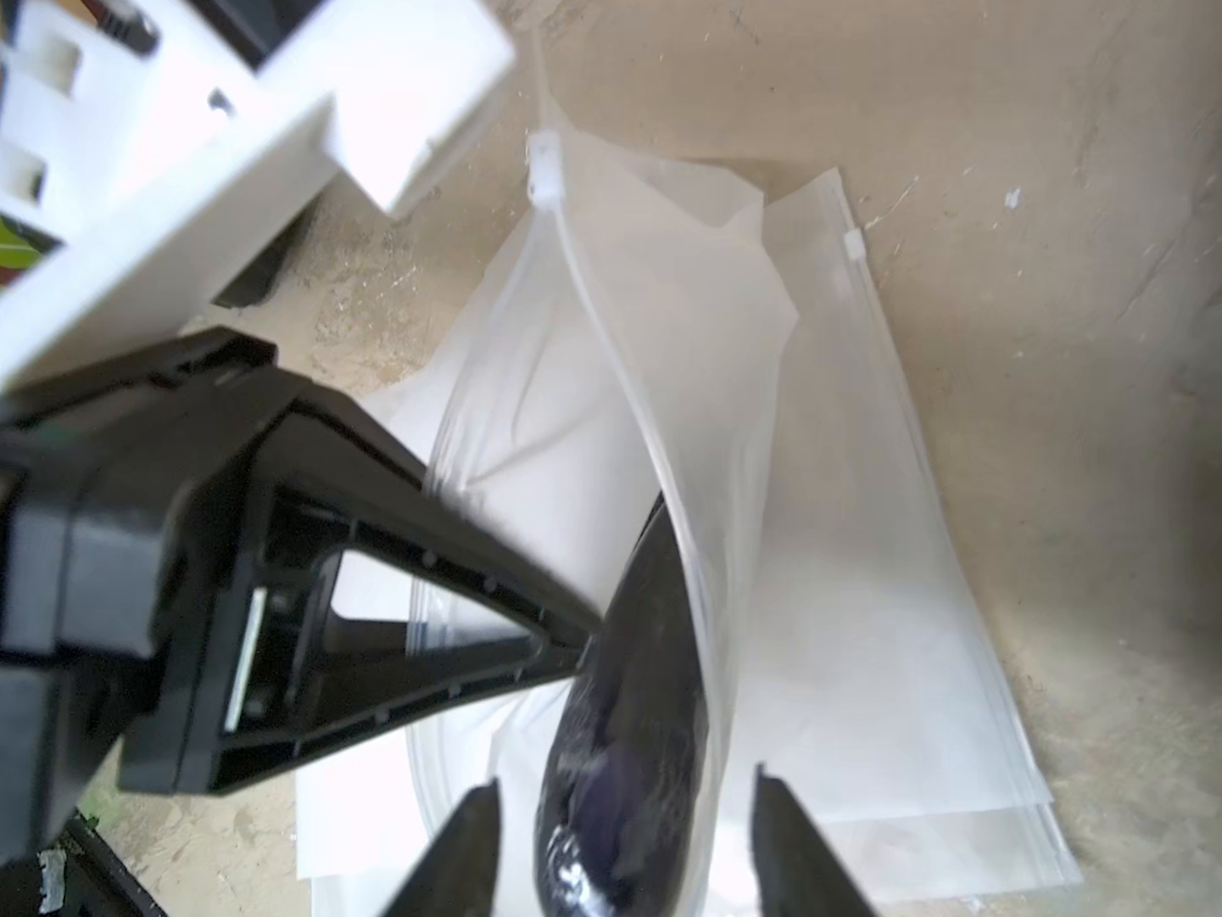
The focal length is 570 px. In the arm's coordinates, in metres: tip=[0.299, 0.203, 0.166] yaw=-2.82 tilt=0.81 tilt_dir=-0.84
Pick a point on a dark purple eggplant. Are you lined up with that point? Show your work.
Dark purple eggplant: at (605, 864)
Going straight down, the gripper lands at: (657, 796)
Error right in the image ≈ -0.008 m
Error up in the image ≈ -0.011 m
Image right, in the arm's axes = (cos(yaw), sin(yaw)) = (cos(-2.82), sin(-2.82)) = (-0.949, -0.316)
Image up, in the arm's axes = (-sin(yaw), cos(yaw)) = (0.316, -0.949)
Move = error right × image right + error up × image up = -0.008 × (-0.949, -0.316) + (-0.011) × (0.316, -0.949) = (0.004, 0.013) m
New position = tip + move = (0.299, 0.203) + (0.004, 0.013) = (0.303, 0.216) m
Distance to move = √(0.004² + 0.013²) = 0.014 m
Lined up (within 0.02 m)? 0.014 < 0.02, so yes
